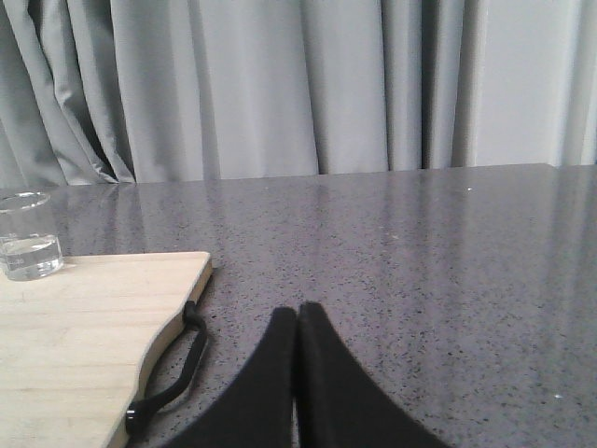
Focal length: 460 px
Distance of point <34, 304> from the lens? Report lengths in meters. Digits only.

0.332

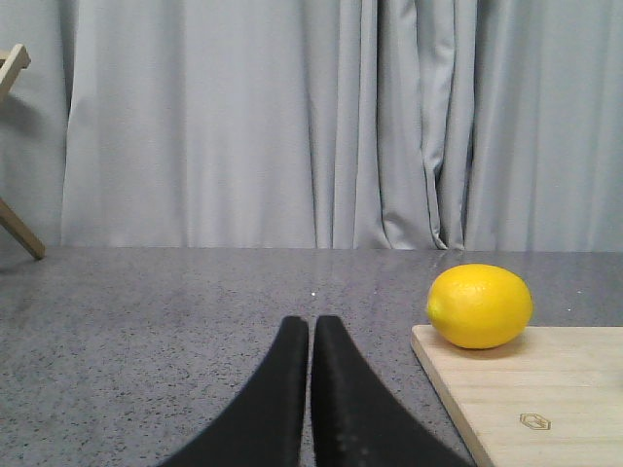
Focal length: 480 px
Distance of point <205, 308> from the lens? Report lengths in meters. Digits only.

0.495

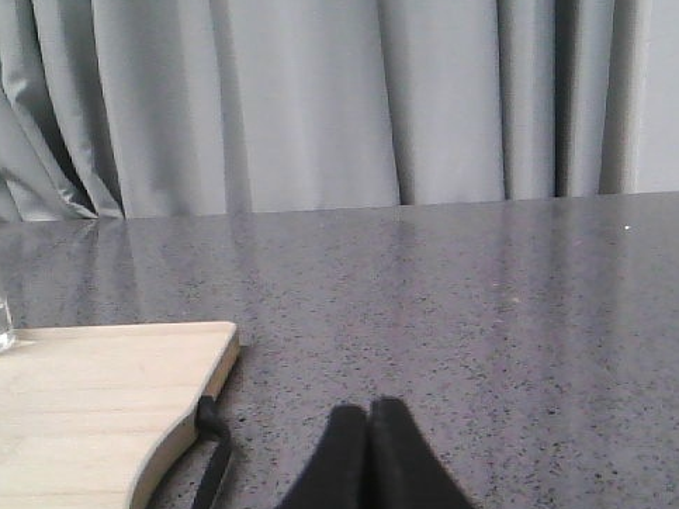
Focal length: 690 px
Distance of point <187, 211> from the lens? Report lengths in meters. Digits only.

0.761

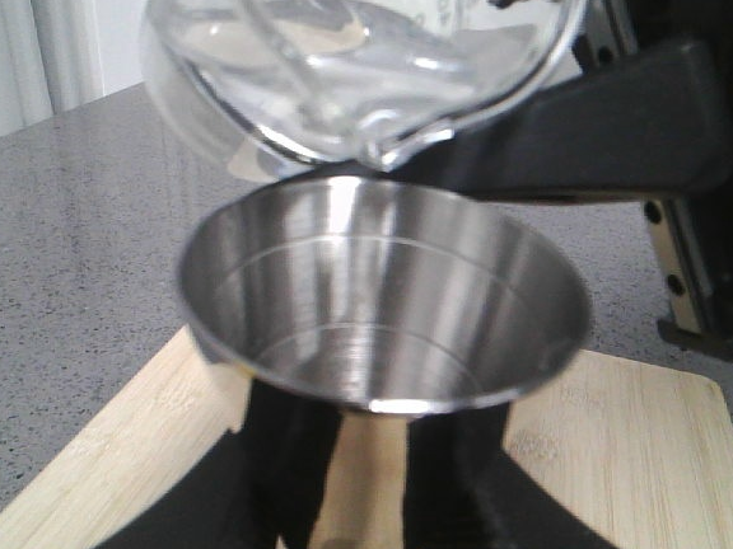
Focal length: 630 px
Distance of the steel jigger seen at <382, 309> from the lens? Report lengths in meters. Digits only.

0.097

